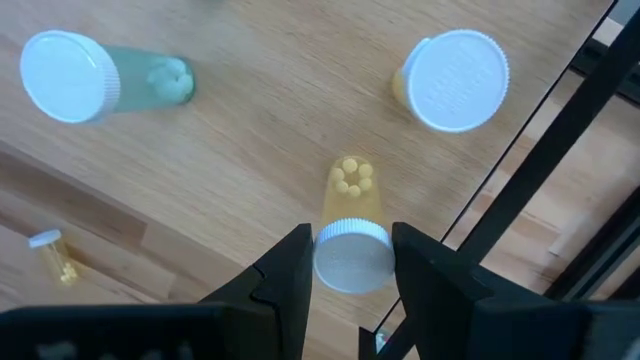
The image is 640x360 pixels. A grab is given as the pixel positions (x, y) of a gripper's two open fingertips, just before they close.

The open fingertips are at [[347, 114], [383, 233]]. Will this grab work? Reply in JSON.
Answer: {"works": false, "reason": "misses"}

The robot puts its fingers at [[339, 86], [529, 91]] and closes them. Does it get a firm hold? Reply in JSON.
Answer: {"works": true}

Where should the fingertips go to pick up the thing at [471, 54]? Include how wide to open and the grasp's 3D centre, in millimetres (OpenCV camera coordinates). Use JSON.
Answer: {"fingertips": [[426, 11], [438, 153]], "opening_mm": 48, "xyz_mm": [37, -32, 112]}

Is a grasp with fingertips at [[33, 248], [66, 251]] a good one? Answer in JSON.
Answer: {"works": false, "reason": "slips"}

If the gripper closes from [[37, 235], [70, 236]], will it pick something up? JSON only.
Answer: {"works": true}

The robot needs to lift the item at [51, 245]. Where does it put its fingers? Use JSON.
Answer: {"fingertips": [[25, 231], [80, 233]]}

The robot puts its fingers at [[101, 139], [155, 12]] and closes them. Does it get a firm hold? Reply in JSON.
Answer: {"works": true}

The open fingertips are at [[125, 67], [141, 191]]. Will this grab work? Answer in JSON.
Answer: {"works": false, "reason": "finger_hits_object"}

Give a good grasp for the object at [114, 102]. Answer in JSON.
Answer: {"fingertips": [[126, 15], [136, 147]]}

